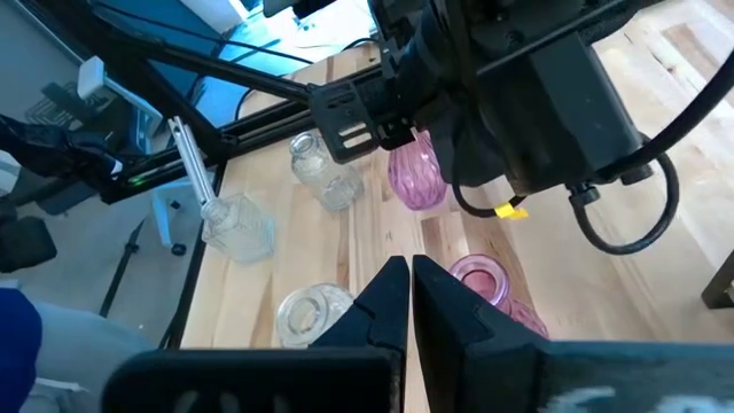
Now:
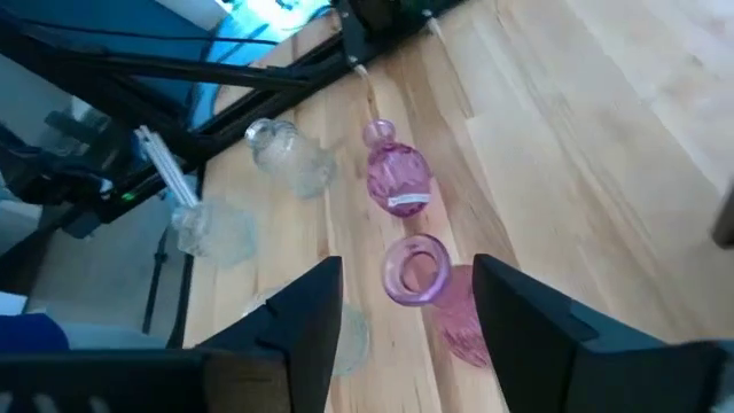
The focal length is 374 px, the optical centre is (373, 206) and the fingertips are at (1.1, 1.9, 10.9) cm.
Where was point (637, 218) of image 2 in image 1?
[640, 274]
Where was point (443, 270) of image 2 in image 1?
[502, 289]
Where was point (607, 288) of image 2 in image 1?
[609, 329]
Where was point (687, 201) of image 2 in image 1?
[685, 265]
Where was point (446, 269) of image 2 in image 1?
[505, 289]
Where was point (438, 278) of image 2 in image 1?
[497, 294]
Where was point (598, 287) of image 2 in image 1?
[601, 327]
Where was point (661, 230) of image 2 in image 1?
[660, 286]
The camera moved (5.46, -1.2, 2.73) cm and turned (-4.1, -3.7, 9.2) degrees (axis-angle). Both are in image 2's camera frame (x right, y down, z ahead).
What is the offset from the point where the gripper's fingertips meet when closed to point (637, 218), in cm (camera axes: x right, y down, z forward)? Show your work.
In image 1: (640, 274)
Lens distortion: small
Corrected for the turn = (640, 274) rotated by (4.1, 3.7, -9.2) degrees = (682, 202)
Shift in x = 682 - 637 = 45 px
Pixels from centre = 682 - 373 = 309 px
Depth = (focal length * move right - pixels from centre * move ahead) / shift = (374 * 5.46 - 309 * 2.73) / 45 = (2042.04 - 843.57) / 45 = 1198.47 / 45 = 26.6 cm
Right of the camera ≈ 19.0 cm
Down from the camera ≈ 0.9 cm
Offset = (right, down, depth) - fingertips = (19.0, 0.9, 26.6) - (1.1, 1.9, 10.9) = (17.9, -1.0, 15.7) cm
Between the fingers? no
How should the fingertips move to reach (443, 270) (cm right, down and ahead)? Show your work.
In image 1: (502, 289)
Lens distortion: small
Corrected for the turn = (502, 289) rotated by (4.1, 3.7, -9.2) degrees = (538, 239)
Shift in x = 538 - 443 = 95 px
Pixels from centre = 538 - 373 = 165 px
Depth = (focal length * move right - pixels from centre * move ahead) / shift = (374 * 5.46 - 165 * 2.73) / 95 = (2042.04 - 450.45) / 95 = 1591.59 / 95 = 16.8 cm
Right of the camera = (x - centre x) * depth / focal length = (443 - 373) * 16.8 / 374 = 3.1 cm
Down from the camera = (y - centre y) * depth / focal length = (270 - 206) * 16.8 / 374 = 2.9 cm
Offset = (right, down, depth) - fingertips = (3.1, 2.9, 16.8) - (1.1, 1.9, 10.9) = (2.0, 1.0, 5.9) cm
Between the fingers? no
